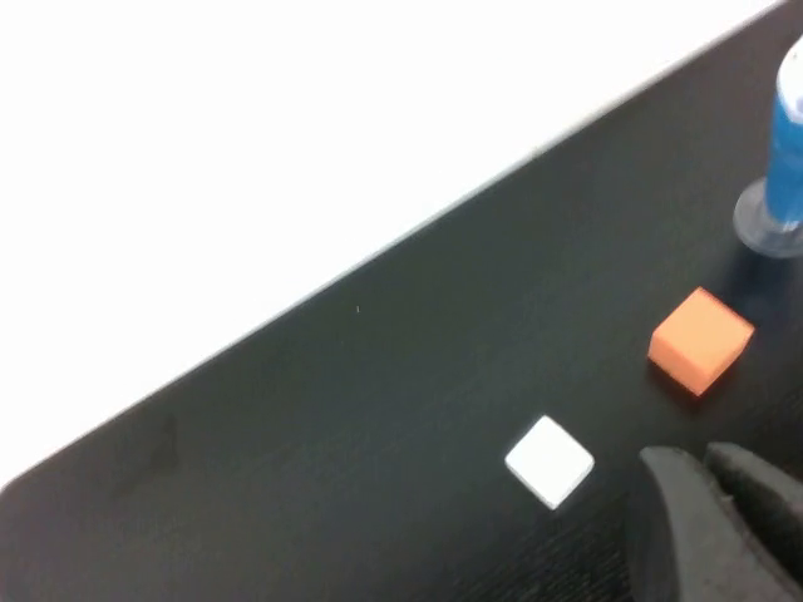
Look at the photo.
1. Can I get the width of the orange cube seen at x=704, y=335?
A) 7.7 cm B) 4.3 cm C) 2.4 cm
B
